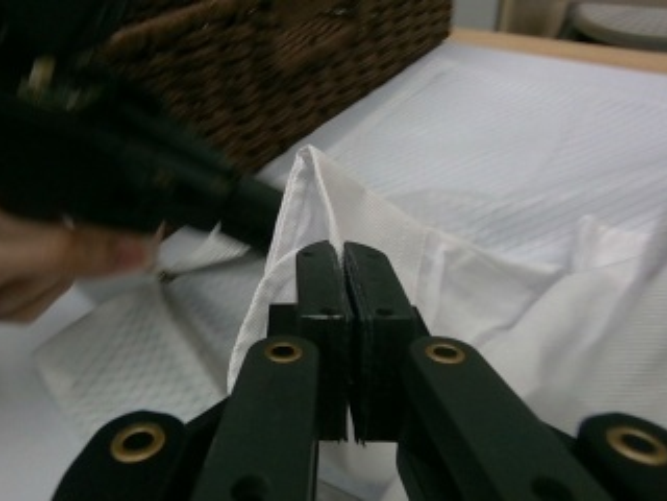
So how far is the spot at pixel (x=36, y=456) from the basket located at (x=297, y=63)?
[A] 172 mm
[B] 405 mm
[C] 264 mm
C

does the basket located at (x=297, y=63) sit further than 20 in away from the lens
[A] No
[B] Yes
A

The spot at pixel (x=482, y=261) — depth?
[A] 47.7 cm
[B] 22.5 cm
B

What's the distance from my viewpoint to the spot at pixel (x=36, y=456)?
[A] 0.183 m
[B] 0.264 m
A

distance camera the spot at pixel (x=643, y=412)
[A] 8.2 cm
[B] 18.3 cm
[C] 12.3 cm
B

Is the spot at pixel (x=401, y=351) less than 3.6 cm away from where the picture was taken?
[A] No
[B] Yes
A

